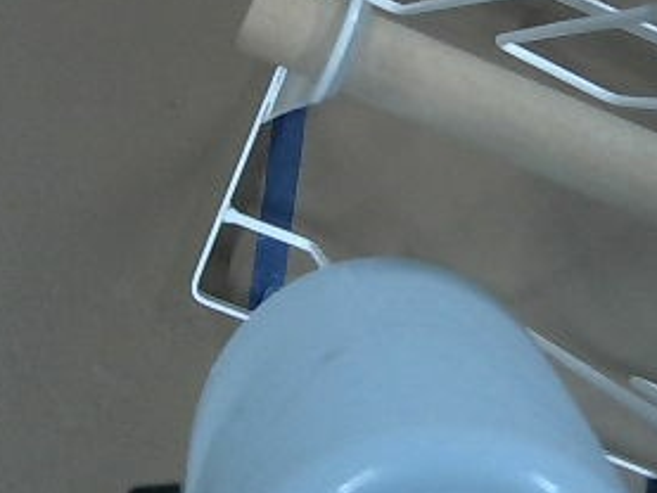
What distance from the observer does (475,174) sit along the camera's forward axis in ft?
1.123

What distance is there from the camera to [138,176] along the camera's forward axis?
1.092 feet

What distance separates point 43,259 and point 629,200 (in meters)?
0.206

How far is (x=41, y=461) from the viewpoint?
337mm

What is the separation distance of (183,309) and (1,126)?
0.078 meters

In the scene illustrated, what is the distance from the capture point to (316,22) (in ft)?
0.539

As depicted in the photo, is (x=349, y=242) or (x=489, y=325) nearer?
(x=489, y=325)

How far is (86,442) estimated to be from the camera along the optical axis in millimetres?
338

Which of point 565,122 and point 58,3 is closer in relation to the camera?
point 565,122

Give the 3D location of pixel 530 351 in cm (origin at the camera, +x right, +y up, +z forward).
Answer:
(3.3, -1.7, 18.0)

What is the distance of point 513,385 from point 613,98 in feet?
0.677

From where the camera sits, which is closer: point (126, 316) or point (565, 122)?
point (565, 122)

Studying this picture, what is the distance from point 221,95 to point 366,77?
17.2 cm

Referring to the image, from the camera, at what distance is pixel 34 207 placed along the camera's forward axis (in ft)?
1.086

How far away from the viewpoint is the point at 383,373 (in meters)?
0.159

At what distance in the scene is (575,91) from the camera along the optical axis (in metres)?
0.343

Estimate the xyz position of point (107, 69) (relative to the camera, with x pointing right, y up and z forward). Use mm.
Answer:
(-67, 54, 329)

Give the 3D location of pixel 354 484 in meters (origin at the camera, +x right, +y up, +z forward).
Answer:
(0.003, -0.029, 0.138)

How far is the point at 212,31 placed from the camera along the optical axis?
0.331 metres

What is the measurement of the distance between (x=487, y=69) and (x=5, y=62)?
20.0 cm

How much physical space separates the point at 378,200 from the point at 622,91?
8.6cm
